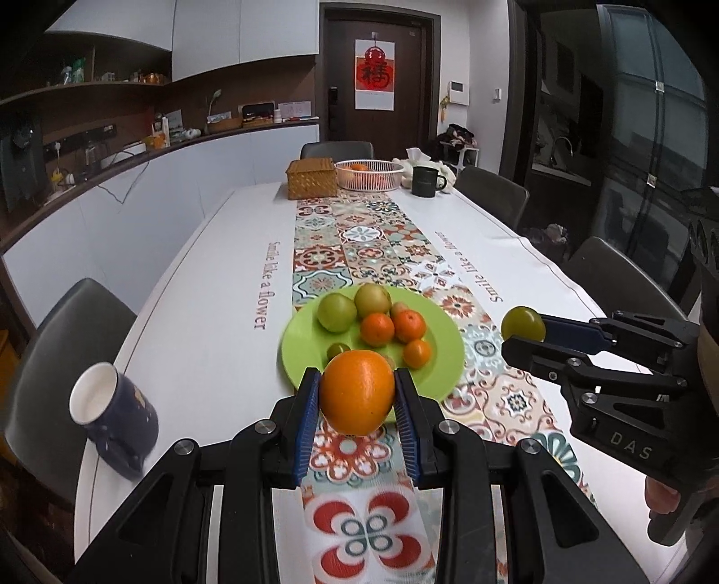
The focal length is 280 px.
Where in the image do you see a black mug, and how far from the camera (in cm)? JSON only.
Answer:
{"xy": [426, 181], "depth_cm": 80.6}

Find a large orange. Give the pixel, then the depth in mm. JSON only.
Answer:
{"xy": [358, 392], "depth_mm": 98}

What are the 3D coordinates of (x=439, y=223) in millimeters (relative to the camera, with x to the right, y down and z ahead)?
(213, -211, 663)

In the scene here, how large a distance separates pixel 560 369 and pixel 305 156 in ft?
4.386

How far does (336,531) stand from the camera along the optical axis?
6.77 inches

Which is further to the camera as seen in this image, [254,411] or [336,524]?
[254,411]

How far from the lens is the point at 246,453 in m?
0.064

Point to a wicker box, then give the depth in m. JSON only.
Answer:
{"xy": [312, 179], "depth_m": 0.772}

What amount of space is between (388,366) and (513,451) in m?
0.059

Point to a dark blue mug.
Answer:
(115,416)

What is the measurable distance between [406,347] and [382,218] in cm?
46.1

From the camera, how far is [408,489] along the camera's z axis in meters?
0.202

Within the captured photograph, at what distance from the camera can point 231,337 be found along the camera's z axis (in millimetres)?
348

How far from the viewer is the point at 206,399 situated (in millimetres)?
269

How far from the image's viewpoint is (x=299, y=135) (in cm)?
153.8

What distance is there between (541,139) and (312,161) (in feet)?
7.874

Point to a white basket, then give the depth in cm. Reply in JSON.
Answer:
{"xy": [370, 173], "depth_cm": 81.2}

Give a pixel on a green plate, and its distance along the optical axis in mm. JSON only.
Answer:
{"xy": [306, 342], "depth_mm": 325}

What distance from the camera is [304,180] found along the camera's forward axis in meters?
0.769

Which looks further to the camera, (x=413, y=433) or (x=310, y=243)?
(x=310, y=243)

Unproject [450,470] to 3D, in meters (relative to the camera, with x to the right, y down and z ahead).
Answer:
(0.026, 0.046, 0.064)

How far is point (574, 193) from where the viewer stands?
5.631 ft
